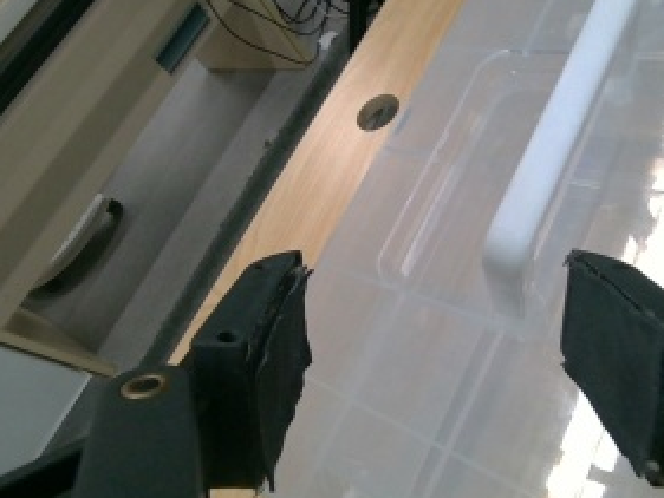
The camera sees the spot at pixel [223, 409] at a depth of 2.9 inches.
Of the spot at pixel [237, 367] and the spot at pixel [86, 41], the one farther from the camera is the spot at pixel [86, 41].
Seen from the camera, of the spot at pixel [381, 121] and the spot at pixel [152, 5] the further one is the spot at pixel [152, 5].
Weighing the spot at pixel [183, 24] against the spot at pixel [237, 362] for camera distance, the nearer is the spot at pixel [237, 362].
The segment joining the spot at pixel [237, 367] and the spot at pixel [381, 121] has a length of 19.2 inches.
